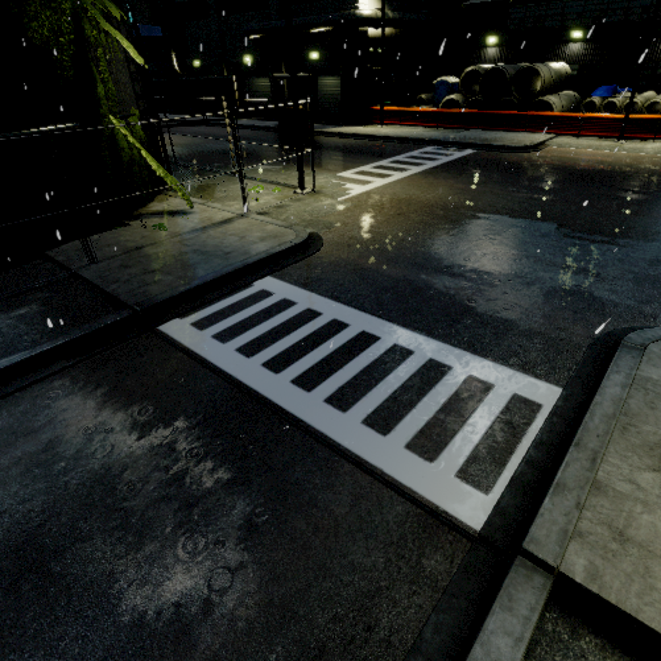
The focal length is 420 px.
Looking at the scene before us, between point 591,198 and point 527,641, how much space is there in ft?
48.3

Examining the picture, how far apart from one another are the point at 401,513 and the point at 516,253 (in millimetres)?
7963

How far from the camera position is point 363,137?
2696cm

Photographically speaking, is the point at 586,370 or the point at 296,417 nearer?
the point at 296,417

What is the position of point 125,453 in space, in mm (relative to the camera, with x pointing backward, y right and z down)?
(-5604, -2646, 1575)

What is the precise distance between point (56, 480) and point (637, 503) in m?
6.56

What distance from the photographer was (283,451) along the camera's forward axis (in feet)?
18.0

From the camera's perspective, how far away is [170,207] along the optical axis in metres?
14.3

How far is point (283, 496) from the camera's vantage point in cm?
494

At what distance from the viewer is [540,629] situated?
3.87 m

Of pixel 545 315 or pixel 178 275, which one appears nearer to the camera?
pixel 545 315

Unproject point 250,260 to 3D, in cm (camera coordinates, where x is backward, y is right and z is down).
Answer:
(-1006, -191, -169)

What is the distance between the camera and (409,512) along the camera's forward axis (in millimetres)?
4682

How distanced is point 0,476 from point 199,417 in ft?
7.89

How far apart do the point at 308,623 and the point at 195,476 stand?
84.7 inches

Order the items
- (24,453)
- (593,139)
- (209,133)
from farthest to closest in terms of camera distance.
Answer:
(209,133) > (593,139) > (24,453)

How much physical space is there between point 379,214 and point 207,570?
452 inches

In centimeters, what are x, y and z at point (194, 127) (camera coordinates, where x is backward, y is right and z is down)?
(-3612, -1174, -1768)

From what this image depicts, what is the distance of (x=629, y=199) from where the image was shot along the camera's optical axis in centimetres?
1374

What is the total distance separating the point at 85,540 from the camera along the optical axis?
15.2 feet

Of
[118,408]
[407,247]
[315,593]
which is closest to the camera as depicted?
[315,593]

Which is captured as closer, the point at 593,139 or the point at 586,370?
the point at 586,370

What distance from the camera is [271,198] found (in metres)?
15.3
